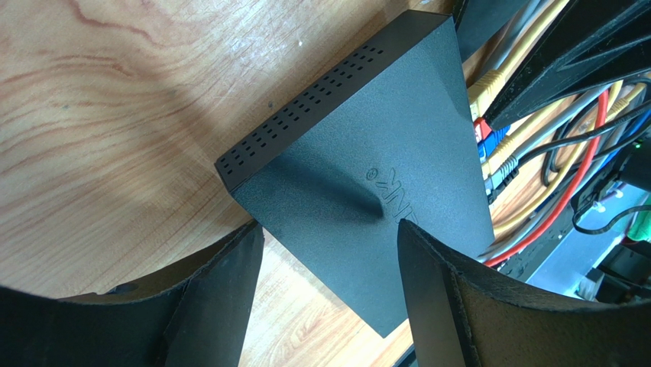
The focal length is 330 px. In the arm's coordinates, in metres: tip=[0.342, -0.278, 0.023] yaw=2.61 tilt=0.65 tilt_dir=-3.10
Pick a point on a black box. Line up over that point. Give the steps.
Black box: at (357, 160)
Where the gripper would land: (328, 227)
Gap right in the image ≈ 0.008 m
Gap up in the image ≈ 0.035 m
Image right, in the arm's axes = (cos(yaw), sin(yaw)) = (cos(2.61), sin(2.61)) = (-0.862, 0.507)
Image up, in the arm's axes = (-sin(yaw), cos(yaw)) = (-0.507, -0.862)
Move = gap right × image right + gap up × image up = 0.008 × (-0.862, 0.507) + 0.035 × (-0.507, -0.862) = (-0.025, -0.026) m
New position = tip + move = (0.342, -0.278) + (-0.025, -0.026) = (0.317, -0.304) m
Length of the move = √((-0.025)² + (-0.026)²) = 0.036 m
Lined up already (within 0.02 m)? 0.036 ≥ 0.02, so no
